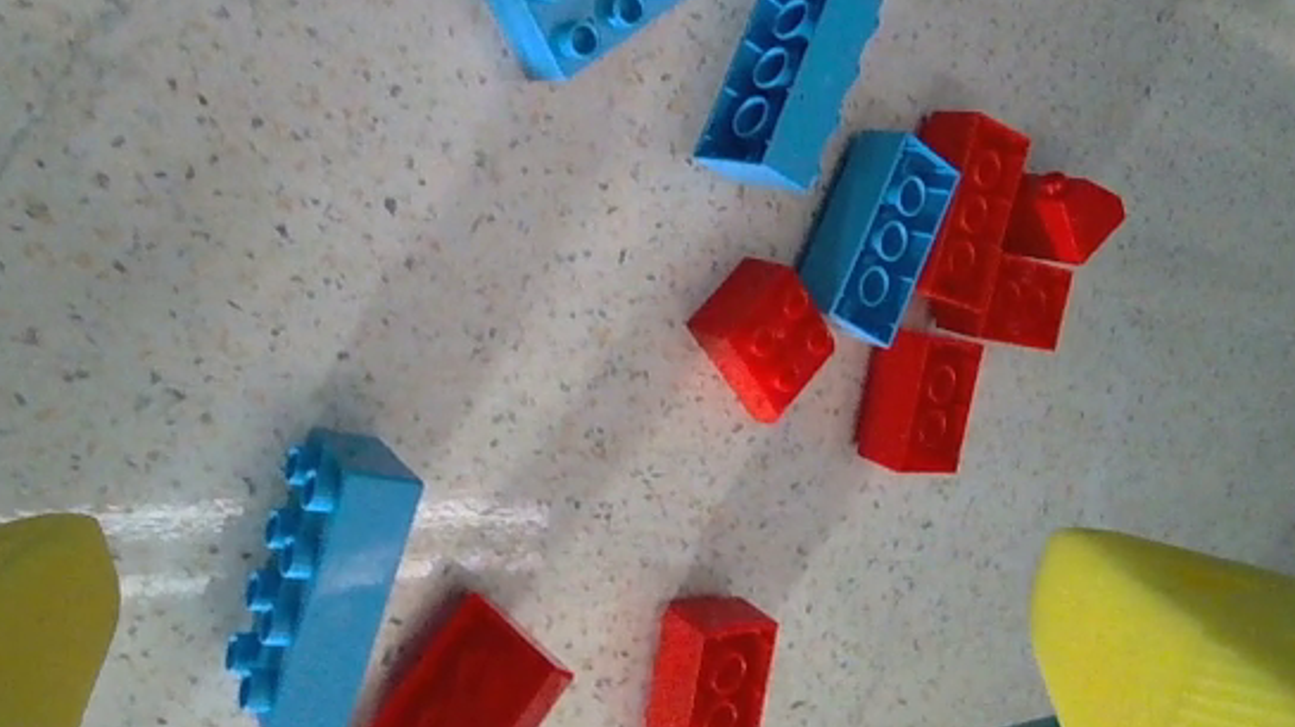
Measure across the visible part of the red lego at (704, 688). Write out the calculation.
True size ≈ 3.7 cm
Opposite edges: (654, 679), (764, 699)
Size in the image = sqrt((764 - 654)^2 + (699 - 679)^2) = 112 px
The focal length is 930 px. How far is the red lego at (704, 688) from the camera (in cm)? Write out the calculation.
Depth = focal length * true size / size in the image = 930 * 3.7 / 112 = 30.7 cm
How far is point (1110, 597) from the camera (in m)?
0.08
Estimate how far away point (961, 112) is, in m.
0.31
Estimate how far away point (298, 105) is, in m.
0.22
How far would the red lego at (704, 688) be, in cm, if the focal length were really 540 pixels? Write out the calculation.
Depth = focal length * true size / size in the image = 540 * 3.7 / 112 = 17.8 cm
